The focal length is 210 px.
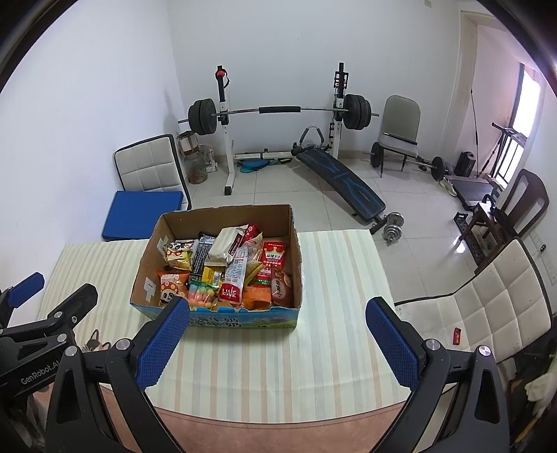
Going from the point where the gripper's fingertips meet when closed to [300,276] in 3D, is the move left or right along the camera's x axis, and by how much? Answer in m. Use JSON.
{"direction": "right", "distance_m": 0.038}

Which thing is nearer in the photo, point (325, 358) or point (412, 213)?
point (325, 358)

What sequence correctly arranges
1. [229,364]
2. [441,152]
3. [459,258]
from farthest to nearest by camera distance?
[441,152], [459,258], [229,364]

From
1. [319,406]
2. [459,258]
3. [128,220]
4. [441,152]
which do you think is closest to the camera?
[319,406]

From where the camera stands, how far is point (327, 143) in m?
1.979

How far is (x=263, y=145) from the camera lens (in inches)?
80.88

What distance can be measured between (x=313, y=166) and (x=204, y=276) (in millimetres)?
1513

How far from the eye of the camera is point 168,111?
1474mm

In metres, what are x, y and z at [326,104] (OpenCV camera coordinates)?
(0.458, -1.243, 1.738)

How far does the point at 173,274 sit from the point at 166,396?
0.933 ft

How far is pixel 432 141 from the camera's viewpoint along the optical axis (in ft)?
6.181

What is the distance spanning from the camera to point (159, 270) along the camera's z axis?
457mm

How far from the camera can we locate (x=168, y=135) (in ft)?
3.023

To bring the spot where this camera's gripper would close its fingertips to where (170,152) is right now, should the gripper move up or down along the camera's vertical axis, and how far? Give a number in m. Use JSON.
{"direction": "up", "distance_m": 0.465}

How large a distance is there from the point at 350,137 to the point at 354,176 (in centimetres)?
66.0

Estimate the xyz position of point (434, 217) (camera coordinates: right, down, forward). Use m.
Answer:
(1.433, -0.159, 1.584)

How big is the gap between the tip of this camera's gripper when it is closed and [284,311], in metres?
0.224

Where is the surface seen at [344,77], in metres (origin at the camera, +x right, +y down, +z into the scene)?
(0.538, -1.266, 1.324)

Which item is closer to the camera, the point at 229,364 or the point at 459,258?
the point at 229,364

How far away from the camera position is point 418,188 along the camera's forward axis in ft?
6.104

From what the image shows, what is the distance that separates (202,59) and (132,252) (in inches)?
72.15

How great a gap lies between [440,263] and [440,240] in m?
0.252

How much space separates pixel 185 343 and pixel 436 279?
156.1 centimetres

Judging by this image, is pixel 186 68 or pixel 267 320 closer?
pixel 267 320

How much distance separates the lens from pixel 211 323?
386 millimetres

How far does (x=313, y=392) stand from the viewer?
0.324 m

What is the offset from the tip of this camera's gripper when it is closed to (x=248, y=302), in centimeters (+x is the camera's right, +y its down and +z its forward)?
(-6.0, 9.7, 28.0)
